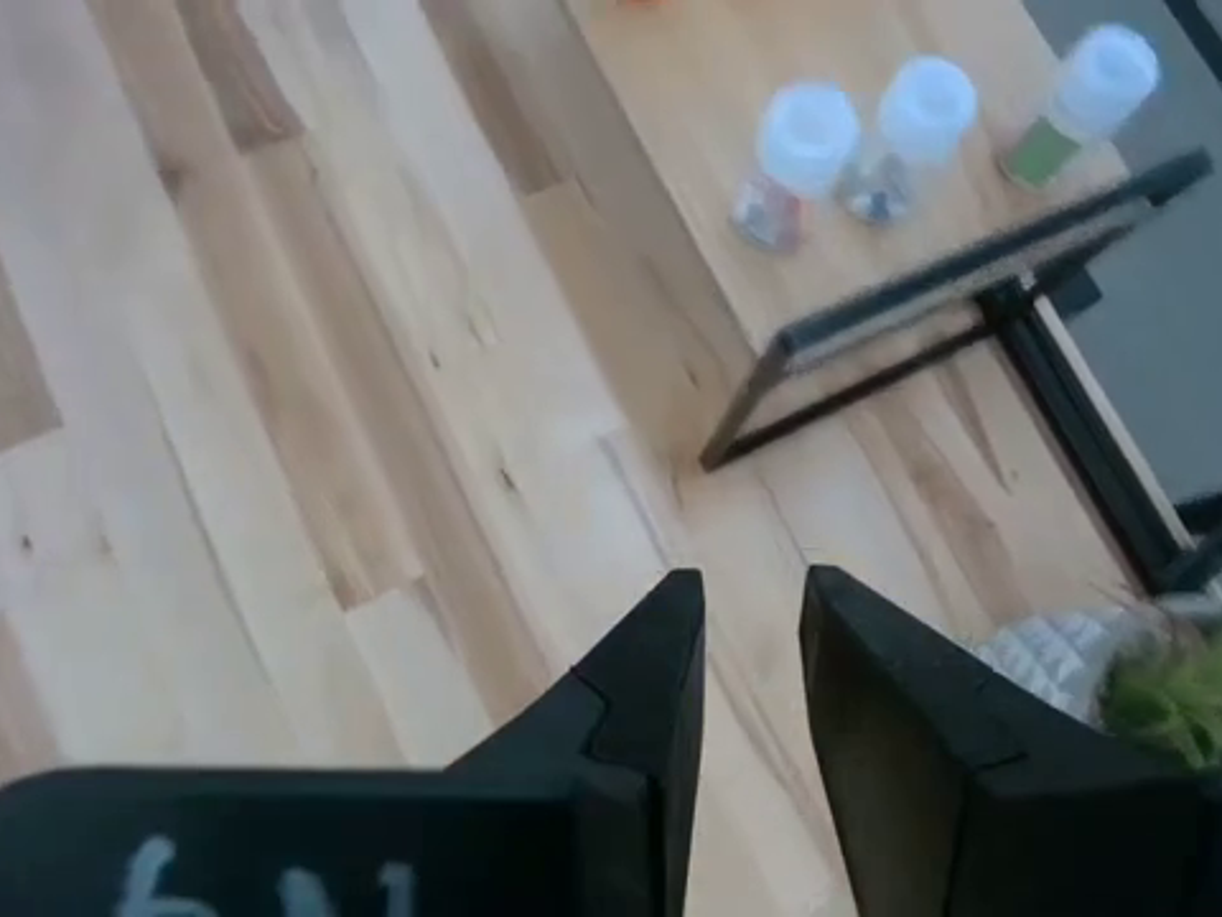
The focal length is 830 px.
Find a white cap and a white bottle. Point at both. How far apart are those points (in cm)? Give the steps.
White cap: at (810, 123), depth ≈ 28.4 cm
White bottle: at (930, 100), depth ≈ 28.9 cm
Offset in the image plane ≈ 4.4 cm
Depth offset = 28.9 − 28.4 = 0.5 cm
Straight-line distance = √(offset in the image plane² + depth offset²) = √(4.4² + 0.5²) = 4.4 cm
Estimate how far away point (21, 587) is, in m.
0.40
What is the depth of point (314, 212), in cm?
46.6
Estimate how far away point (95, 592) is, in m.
0.40
